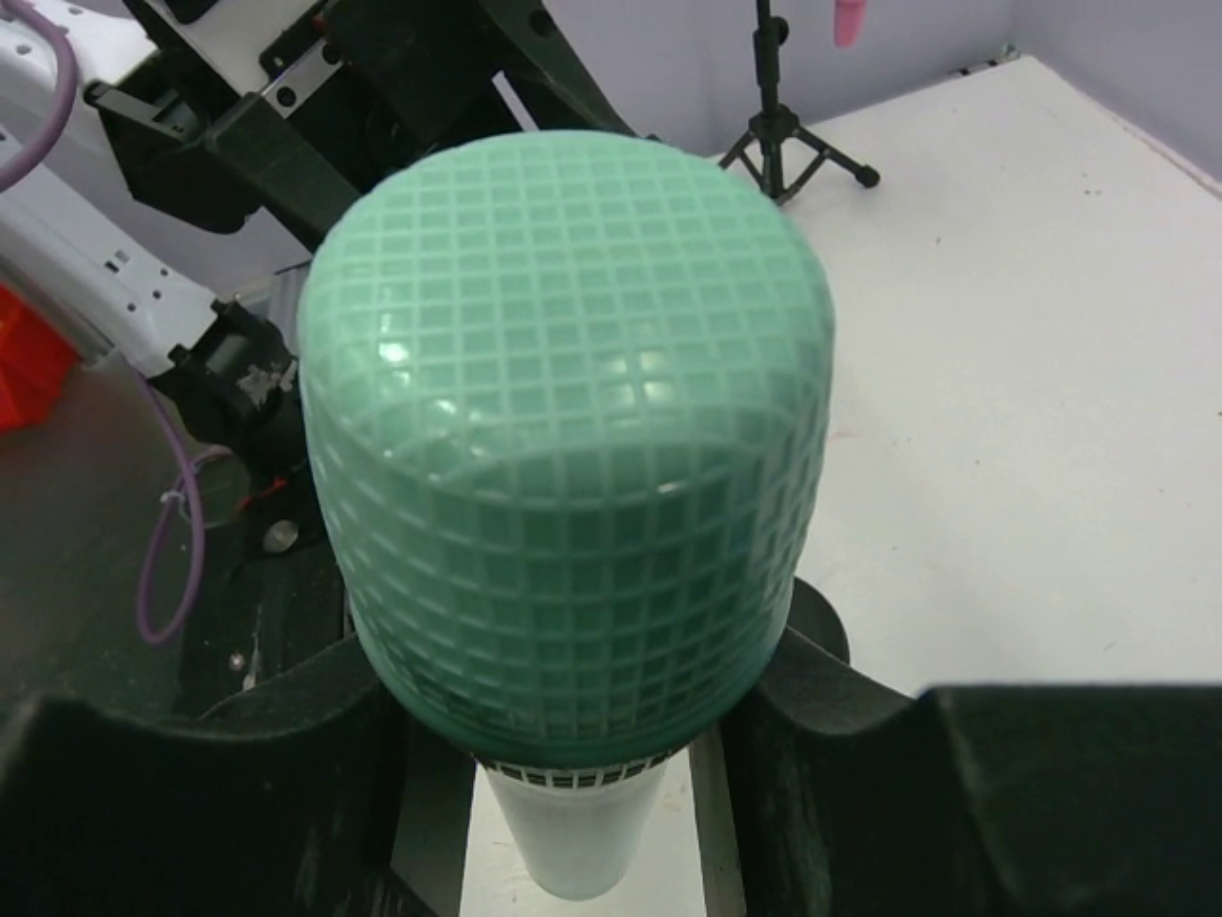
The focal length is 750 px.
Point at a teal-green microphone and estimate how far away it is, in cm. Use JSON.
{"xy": [566, 329], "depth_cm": 5.7}
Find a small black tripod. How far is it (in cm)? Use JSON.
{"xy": [774, 125], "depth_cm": 61.5}
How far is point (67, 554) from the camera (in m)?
0.640
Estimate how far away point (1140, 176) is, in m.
0.609
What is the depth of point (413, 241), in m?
0.063
